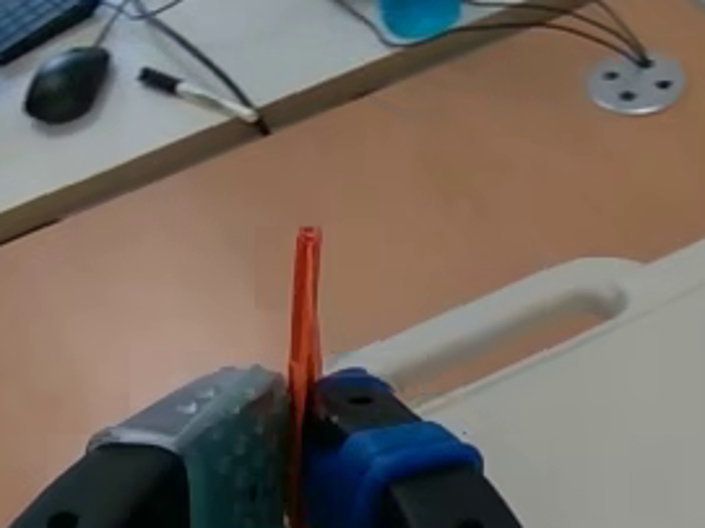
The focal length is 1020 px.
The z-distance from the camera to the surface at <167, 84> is 0.892 m.
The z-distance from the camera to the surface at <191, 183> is 0.816 m.
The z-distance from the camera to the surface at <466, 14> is 0.888 m.
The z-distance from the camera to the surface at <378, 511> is 0.100 m.
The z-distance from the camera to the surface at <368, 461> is 0.100 m.
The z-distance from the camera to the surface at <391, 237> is 0.730 m.
